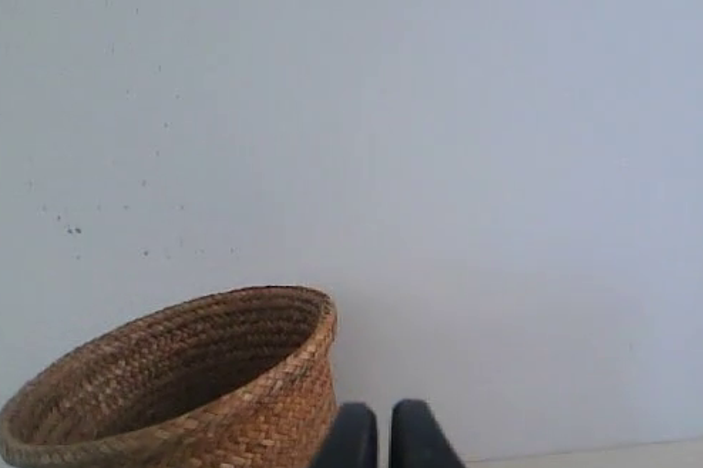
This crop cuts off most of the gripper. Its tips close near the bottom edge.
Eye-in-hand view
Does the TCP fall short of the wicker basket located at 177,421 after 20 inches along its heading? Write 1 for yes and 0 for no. 0
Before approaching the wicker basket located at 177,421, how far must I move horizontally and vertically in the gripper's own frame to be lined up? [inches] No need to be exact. 5 inches to the left; 7 inches down.
